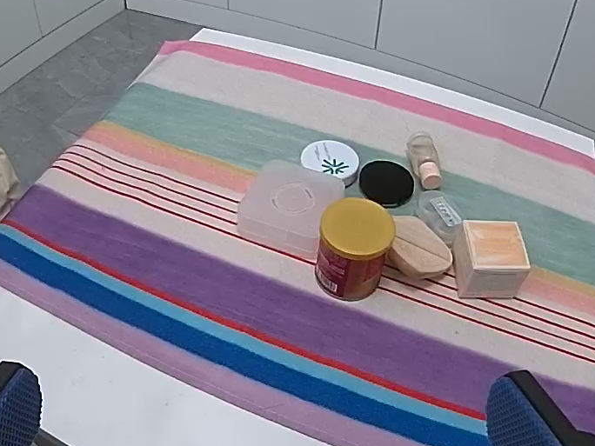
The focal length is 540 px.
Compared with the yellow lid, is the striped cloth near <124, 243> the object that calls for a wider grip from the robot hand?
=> Yes
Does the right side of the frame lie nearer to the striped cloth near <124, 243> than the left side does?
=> No
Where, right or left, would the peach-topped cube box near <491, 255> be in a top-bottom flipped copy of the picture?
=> Right
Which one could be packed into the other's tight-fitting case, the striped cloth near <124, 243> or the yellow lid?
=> The yellow lid
